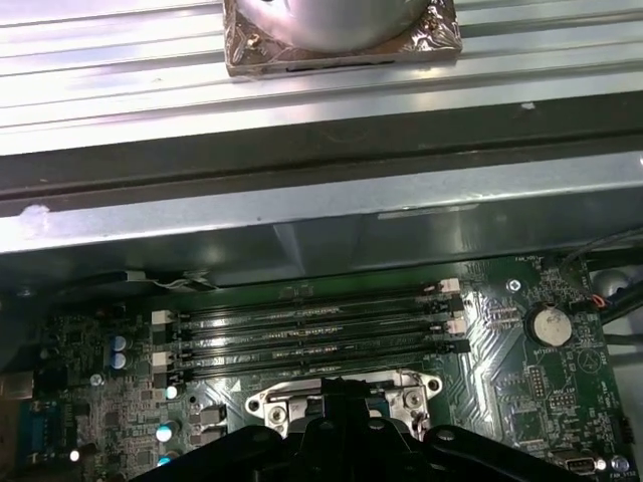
Input: Please identify which of point (636, 162) and point (404, 247) is nearest the camera.
Output: point (636, 162)
Input: What is the depth value of point (362, 322) in millimetres? Leave out the unit.
Output: 215
Input: Camera-to-point (576, 369) range in millimetres? Leave out the unit.
Output: 210
Input: Depth reading at point (101, 330) in millimetres? Leave out the unit.
Output: 218
Input: Point (219, 409) is less than 100 mm from camera, true?
Output: no
Input: What is the distance between the camera and point (93, 309) in millimetres? Leave out the unit.
Output: 220
Input: What's the as-the-crow-flies distance from point (93, 309) to point (576, 369) in millimetres? Leave out the unit.
Output: 265
